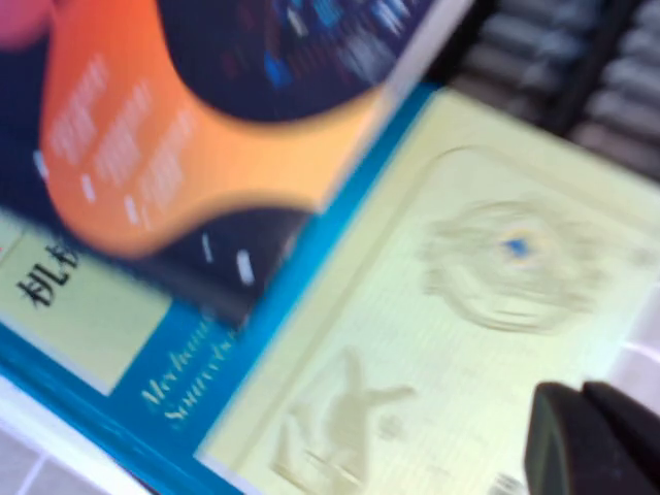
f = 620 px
Prompt: Does the gap between the lens and the surface at x=524, y=314 exceed 10 centimetres?
Response: Yep

Prompt: The surface at x=430, y=434 vs the surface at x=464, y=102: is the first one farther from the camera?
Response: Nope

Prompt: Depth reading at the surface at x=523, y=155? A rough figure will do.
Response: Roughly 25 centimetres

Prompt: I'd like the distance from the camera to the surface at x=516, y=464. A rough figure will do.
Response: Roughly 22 centimetres

Prompt: what is distance of the surface at x=549, y=186 to the camera
A rough figure will do.
Response: Roughly 24 centimetres

Prompt: the depth at the surface at x=297, y=456? A rough figure will do.
Response: Roughly 23 centimetres

Prompt: distance from the surface at x=549, y=186 to the surface at x=464, y=102? A rough figure will do.
Response: Roughly 5 centimetres

